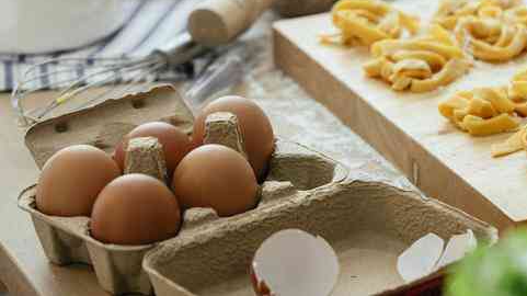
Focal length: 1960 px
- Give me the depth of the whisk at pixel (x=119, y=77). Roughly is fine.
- Around 1.5 m.
